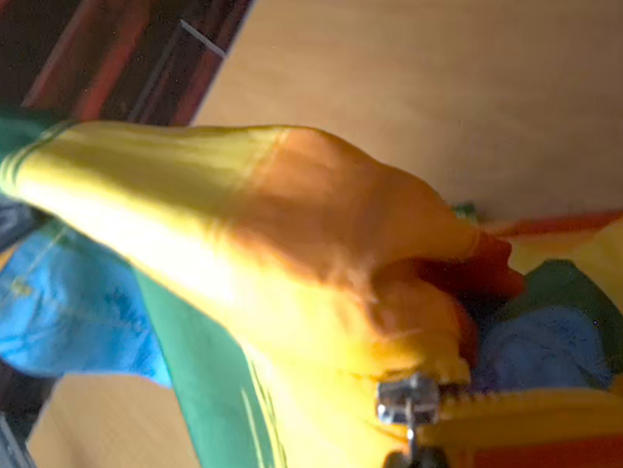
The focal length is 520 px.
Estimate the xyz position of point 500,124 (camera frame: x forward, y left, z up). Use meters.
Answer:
(0.413, -0.163, 0.087)

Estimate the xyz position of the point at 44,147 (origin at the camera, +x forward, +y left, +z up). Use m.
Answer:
(0.153, 0.069, 0.023)

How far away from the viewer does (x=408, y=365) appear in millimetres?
110

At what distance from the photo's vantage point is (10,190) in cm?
15.4

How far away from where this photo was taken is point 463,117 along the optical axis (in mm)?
441

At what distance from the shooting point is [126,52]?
729mm

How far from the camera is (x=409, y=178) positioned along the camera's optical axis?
0.132 meters

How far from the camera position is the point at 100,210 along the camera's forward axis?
141 mm

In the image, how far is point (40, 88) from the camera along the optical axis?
0.685m

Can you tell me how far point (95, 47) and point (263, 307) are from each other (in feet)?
2.233

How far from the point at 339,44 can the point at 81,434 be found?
1.669 ft

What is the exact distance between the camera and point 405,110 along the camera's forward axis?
1.603 ft

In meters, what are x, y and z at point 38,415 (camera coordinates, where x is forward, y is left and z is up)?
(0.774, 0.338, -0.213)

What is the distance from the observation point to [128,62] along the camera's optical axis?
2.405 ft

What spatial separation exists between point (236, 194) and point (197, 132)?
34mm
